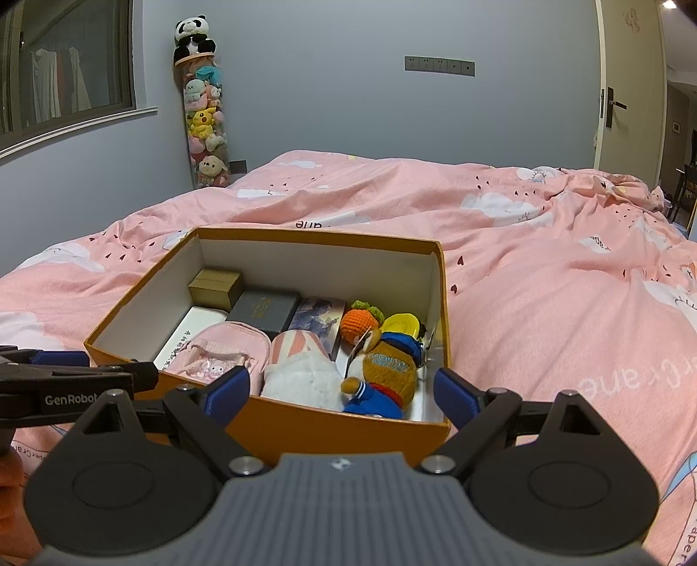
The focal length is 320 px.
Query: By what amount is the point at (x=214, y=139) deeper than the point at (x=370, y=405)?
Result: 147.2 centimeters.
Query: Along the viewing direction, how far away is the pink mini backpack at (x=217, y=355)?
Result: 29.6 centimeters.
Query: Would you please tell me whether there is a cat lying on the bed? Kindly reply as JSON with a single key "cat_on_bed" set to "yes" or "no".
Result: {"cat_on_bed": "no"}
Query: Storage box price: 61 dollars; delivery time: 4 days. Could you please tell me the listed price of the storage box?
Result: 61 dollars
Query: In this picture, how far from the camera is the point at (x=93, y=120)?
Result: 107.3 centimeters.
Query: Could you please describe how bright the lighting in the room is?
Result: The room is evenly and fairly brightly lit.
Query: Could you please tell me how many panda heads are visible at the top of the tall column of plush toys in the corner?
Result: There is one panda head at the top of the column.
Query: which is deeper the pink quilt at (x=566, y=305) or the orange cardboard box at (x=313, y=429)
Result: The pink quilt.
